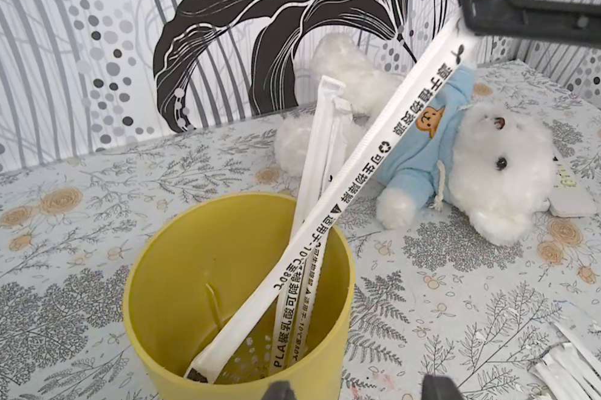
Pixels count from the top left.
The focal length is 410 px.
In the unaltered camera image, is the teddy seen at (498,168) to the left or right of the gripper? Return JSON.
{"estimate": "right"}
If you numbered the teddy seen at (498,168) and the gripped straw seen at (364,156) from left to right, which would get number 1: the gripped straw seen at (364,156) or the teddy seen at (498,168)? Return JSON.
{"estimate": "the gripped straw"}
